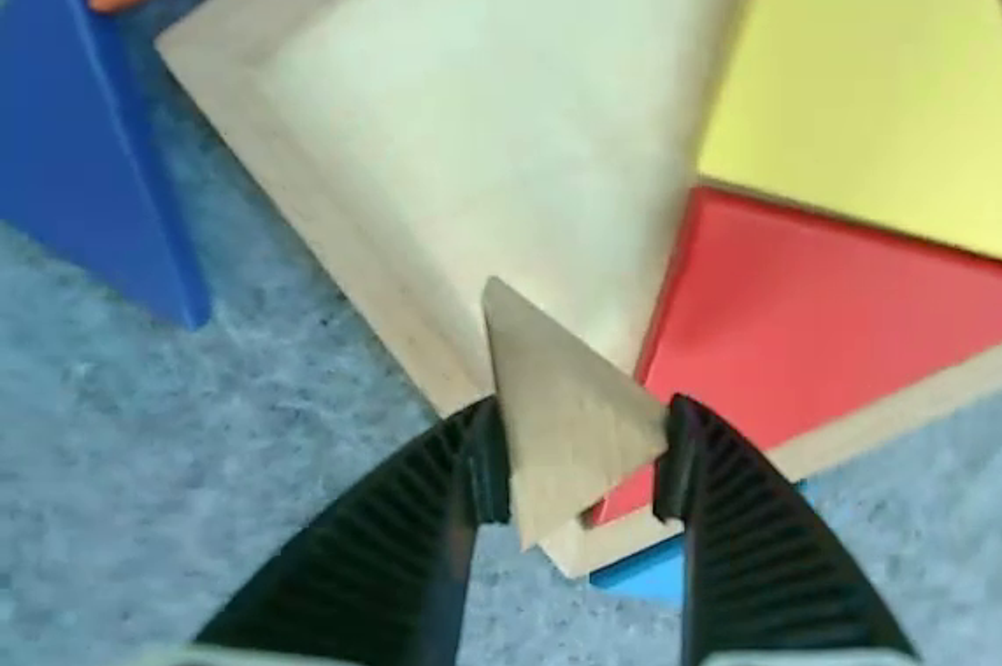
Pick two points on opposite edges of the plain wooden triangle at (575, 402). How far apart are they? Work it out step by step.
Real span ≈ 2.1 cm
Endpoints: (504, 413), (644, 392)
Span in pixels = √((644 − 504)² + (413 − 392)²) = 142 px
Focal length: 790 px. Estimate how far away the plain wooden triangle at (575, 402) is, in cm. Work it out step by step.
Depth = focal length × real span ÷ span in pixels = 790 × 2.1 ÷ 142 = 11.7 cm
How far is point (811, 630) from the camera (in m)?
0.080
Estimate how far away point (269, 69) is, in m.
0.120
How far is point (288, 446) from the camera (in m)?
0.157
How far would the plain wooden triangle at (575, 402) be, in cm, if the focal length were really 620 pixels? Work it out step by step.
Depth = focal length × real span ÷ span in pixels = 620 × 2.1 ÷ 142 = 9.2 cm
